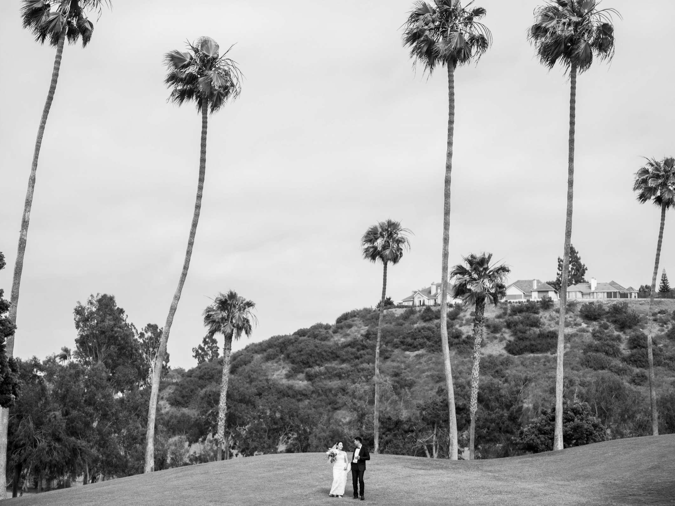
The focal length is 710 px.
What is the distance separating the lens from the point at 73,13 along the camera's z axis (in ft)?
120

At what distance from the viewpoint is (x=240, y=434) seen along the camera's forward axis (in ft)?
215

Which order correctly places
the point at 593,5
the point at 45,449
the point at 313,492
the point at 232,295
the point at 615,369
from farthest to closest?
the point at 615,369 → the point at 232,295 → the point at 45,449 → the point at 593,5 → the point at 313,492

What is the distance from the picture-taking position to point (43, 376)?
5026 cm

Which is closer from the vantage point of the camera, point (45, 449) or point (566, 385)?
point (45, 449)

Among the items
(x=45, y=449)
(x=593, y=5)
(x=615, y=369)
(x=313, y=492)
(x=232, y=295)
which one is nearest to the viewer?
(x=313, y=492)

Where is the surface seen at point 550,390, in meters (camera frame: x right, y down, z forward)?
(19.09, 12.31, 63.51)

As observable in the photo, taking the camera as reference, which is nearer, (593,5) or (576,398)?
(593,5)

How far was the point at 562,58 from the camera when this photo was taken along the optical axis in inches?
1526

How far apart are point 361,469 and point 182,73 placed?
84.3 feet

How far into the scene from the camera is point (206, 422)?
6676cm

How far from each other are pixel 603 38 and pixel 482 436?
30.3 m

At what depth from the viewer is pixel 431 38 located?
37453 millimetres

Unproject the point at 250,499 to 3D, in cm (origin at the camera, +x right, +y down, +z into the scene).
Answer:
(-282, 800, 2288)

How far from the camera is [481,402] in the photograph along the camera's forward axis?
57.1 meters

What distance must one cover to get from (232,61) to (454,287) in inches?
837

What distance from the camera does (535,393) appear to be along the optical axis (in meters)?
63.0

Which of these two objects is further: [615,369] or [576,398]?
[615,369]

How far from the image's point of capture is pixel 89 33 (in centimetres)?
3743

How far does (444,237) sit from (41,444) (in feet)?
95.6

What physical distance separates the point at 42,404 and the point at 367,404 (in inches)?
1252

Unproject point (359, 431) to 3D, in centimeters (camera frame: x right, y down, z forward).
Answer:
(185, 1504, 5963)

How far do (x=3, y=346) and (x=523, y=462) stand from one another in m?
22.0
